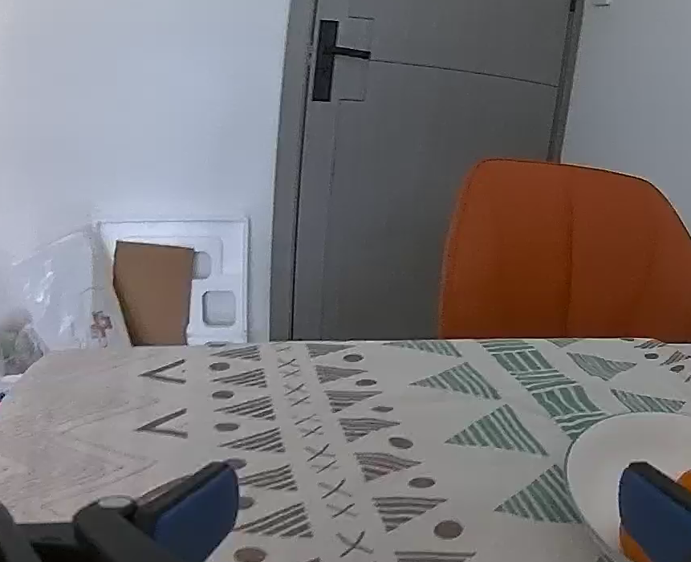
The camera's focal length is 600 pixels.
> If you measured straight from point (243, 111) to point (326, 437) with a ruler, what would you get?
~4 ft
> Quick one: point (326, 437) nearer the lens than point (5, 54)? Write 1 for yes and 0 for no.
1
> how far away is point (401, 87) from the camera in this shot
~5 ft
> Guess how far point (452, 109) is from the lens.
~6 ft
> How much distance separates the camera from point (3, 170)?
~5 ft
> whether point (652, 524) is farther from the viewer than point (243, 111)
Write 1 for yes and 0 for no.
0
